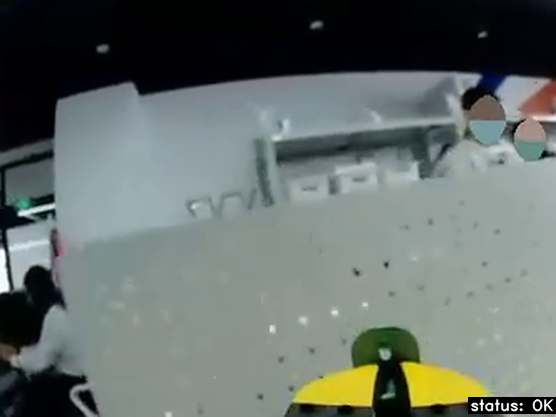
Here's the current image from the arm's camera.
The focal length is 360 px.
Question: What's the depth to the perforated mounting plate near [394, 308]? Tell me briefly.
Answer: Roughly 10.9 in from the viewpoint.

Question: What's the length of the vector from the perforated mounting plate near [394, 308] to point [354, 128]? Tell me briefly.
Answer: approx 87.1 in

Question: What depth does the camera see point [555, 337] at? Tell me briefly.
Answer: Around 11.5 in.

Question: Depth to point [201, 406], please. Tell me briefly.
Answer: Looks like 9.7 in.

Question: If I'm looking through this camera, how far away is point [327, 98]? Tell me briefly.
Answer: Depth: 116.5 in.

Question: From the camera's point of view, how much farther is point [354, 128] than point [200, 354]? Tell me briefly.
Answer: 82.7 in behind.

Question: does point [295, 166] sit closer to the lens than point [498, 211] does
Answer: No

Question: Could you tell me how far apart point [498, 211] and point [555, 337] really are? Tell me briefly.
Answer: About 6.8 in apart.

